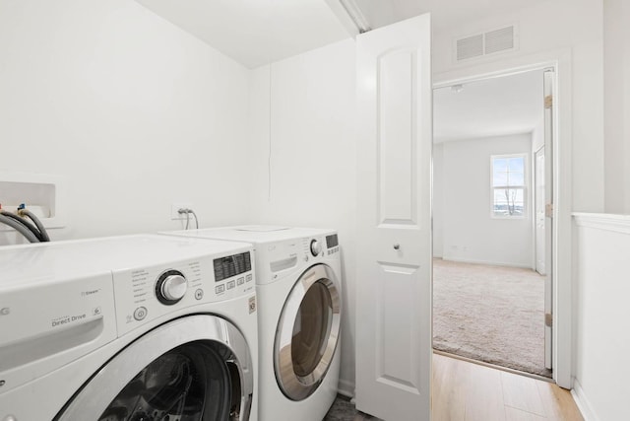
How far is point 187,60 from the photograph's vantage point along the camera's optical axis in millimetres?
1710

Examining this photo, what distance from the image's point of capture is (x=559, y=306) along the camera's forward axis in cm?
174

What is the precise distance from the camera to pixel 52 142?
118cm

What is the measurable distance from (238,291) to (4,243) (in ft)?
3.11

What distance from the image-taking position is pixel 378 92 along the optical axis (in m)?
1.52

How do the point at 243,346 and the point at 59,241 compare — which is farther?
the point at 59,241

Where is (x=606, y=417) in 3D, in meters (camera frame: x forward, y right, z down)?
(1.27, 1.29, 0.92)

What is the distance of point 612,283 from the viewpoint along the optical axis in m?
1.28

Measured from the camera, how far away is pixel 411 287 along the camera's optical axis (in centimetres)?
144

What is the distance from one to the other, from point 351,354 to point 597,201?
5.57 feet

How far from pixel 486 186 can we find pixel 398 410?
220 inches

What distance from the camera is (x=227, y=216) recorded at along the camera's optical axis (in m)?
1.97

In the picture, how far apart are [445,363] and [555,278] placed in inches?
36.3

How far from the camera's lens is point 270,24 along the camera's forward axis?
1669 millimetres

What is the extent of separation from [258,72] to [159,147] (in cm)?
98

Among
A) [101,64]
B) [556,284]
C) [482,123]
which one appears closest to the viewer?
[101,64]

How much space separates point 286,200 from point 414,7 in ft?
5.03

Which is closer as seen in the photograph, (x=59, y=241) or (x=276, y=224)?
(x=59, y=241)

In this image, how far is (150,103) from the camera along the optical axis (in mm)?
1521

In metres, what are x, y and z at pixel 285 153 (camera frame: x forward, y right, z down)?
(2.00, -0.20, -0.40)

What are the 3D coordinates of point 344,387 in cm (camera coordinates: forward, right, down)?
(172, 17, 106)

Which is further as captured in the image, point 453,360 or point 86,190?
point 453,360

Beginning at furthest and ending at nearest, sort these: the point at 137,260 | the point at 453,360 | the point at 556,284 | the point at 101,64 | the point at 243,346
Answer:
1. the point at 453,360
2. the point at 556,284
3. the point at 101,64
4. the point at 243,346
5. the point at 137,260
